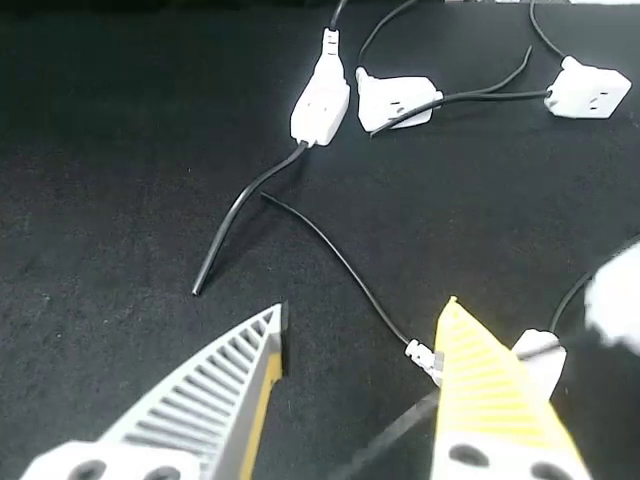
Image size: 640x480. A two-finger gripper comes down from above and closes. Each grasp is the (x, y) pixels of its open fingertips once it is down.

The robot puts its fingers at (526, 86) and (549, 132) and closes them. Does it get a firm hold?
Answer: No

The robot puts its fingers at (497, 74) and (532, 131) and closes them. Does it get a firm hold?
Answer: No

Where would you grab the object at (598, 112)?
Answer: [[547, 73], [600, 131]]

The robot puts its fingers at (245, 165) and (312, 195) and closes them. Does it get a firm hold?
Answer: Yes

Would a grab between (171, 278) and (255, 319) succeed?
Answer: No

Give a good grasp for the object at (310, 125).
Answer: [[257, 170], [300, 187]]

